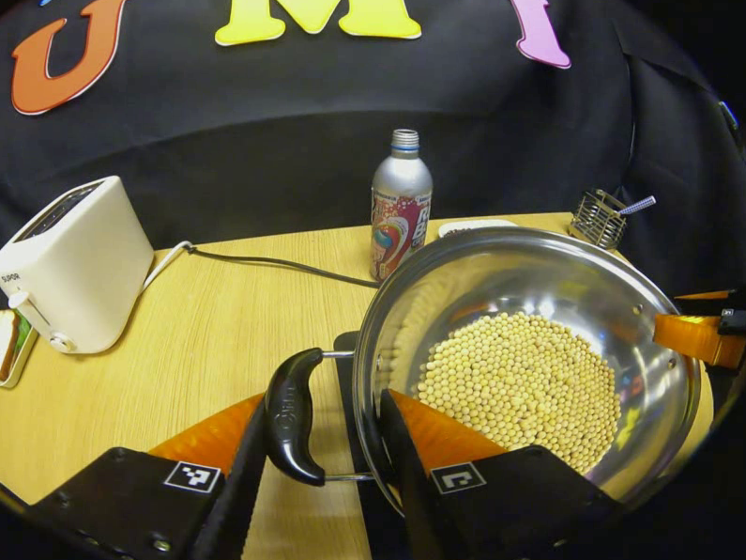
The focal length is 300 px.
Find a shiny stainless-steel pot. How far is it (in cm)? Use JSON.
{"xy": [488, 275], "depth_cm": 21.0}
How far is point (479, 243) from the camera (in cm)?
19.8
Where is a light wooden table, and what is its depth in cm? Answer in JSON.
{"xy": [188, 350], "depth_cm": 28.2}
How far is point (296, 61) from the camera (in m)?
0.392
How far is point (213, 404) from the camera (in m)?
0.232
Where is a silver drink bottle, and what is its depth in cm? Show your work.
Pixel: (400, 205)
Edges: (372, 204), (430, 206)
Apparent size = sqrt((430 - 372)**2 + (206 - 204)**2) = 58 px
True size ~ 6.1 cm
Depth = focal length * true size / apparent size = 300 * 6.1 / 58 = 31.6 cm
